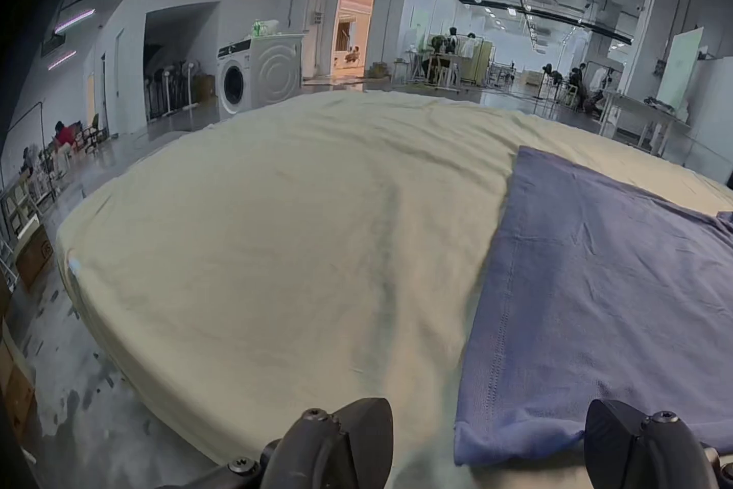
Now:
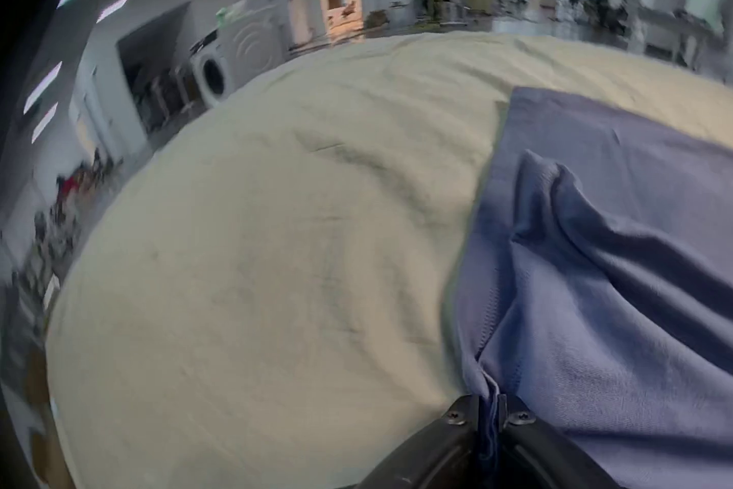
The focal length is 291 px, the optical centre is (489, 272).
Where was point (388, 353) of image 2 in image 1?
[484, 217]
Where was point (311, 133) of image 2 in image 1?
[399, 143]
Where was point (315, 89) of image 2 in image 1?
[379, 119]
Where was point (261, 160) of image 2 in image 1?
[365, 148]
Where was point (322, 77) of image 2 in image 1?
[378, 112]
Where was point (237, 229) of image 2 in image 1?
[371, 173]
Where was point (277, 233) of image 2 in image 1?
[406, 179]
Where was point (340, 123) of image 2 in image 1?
[418, 143]
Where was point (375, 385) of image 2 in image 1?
[480, 224]
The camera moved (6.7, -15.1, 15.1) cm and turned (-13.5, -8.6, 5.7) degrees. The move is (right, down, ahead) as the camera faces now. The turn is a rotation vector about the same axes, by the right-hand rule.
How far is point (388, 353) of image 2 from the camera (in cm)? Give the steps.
Match in image 1: (484, 217)
Lens distortion: small
With the camera's turn undone = (484, 217) rotated by (13.5, 8.6, -5.7) degrees = (520, 139)
Disparity in y = 139 - 353 = -214 px
Pixels from centre = 139 - 272 = -133 px
Depth = (focal length * move down - pixels from centre * move ahead) / disparity = (291 * (-15.1) - (-133) * 15.1) / (-214) = (-4394.1 - (-2008.3)) / (-214) = -2385.8 / (-214) = 11.1 cm
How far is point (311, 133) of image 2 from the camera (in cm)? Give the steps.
Match in image 1: (399, 143)
Lens distortion: too large to triangulate
Estimated depth: about 23.0 cm
